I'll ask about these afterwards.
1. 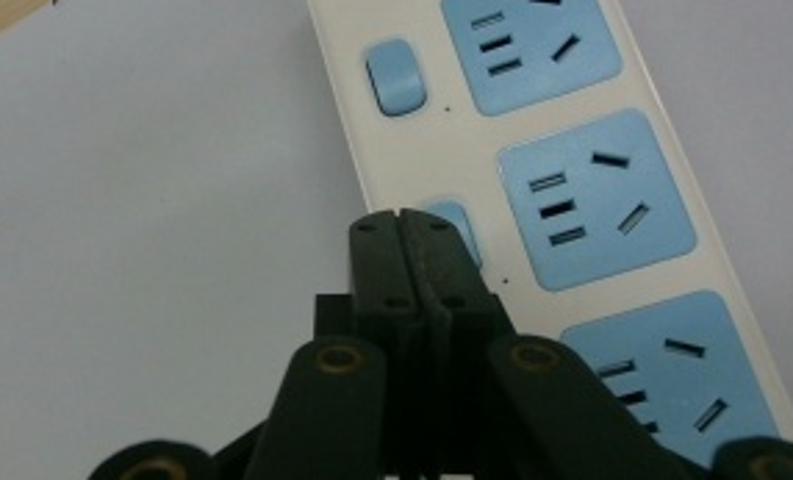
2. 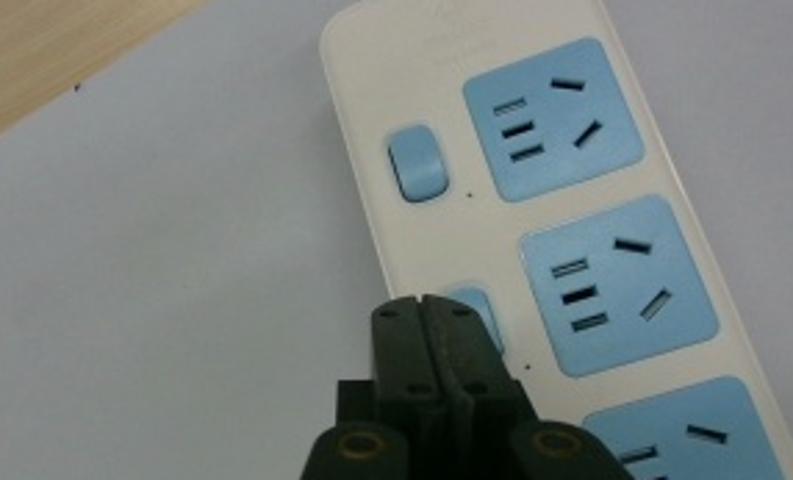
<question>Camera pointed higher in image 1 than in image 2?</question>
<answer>No.</answer>
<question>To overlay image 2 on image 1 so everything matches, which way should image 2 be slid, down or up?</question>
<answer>Up.</answer>
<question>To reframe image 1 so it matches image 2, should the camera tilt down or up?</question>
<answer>Up.</answer>
